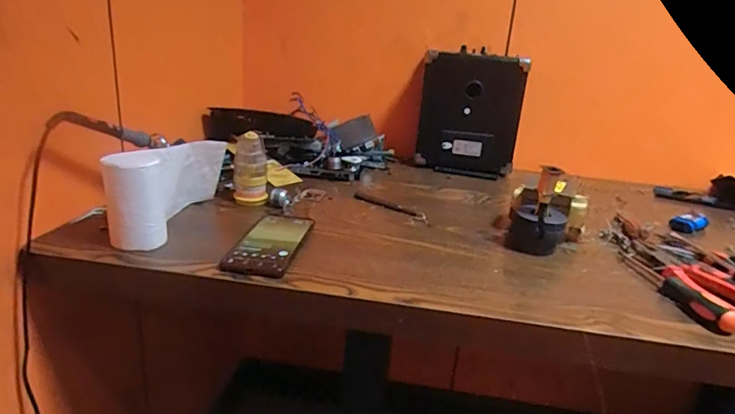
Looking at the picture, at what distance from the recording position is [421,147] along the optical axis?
0.938 m

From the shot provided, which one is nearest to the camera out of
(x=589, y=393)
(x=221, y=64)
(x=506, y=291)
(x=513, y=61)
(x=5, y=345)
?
(x=506, y=291)

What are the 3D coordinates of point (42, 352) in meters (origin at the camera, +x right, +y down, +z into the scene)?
(-0.455, 0.204, 0.664)

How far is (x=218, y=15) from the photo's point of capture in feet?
1.701

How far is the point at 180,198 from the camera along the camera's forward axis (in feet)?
2.284

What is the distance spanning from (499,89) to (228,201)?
20.97 inches

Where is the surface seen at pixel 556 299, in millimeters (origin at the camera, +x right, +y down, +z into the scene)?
(206, 101, 516)

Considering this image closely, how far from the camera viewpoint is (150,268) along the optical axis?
1.782ft

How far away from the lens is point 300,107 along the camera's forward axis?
3.344 ft

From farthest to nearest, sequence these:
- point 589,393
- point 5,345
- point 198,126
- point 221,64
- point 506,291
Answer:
point 589,393
point 198,126
point 221,64
point 5,345
point 506,291

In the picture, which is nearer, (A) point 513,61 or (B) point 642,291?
(B) point 642,291

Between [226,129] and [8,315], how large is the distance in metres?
0.535

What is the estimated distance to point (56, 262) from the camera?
1.839 feet

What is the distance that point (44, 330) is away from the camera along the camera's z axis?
0.643 metres

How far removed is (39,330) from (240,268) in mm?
337

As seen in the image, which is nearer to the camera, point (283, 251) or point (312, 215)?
point (283, 251)

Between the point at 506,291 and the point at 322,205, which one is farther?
the point at 322,205

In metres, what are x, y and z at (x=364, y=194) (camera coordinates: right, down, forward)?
(-0.005, -0.021, 0.794)

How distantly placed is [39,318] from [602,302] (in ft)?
2.317

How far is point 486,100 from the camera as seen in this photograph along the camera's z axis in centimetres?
90.0

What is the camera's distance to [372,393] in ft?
3.206

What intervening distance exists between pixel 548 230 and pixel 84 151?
648 mm

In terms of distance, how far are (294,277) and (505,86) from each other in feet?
1.901
